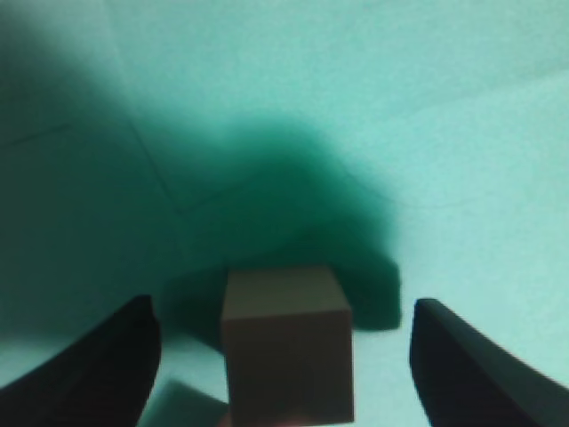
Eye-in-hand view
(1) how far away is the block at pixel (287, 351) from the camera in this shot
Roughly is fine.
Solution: About 10 centimeters from the camera.
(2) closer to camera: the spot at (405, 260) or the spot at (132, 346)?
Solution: The spot at (132, 346), I think.
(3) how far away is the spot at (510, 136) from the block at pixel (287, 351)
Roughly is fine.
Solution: About 9 centimeters, straight-line.
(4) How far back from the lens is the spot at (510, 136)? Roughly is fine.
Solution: Depth: 12 centimeters.
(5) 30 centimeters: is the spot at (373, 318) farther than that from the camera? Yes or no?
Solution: no
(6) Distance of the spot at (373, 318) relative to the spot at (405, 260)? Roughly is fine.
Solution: Approximately 2 centimeters.
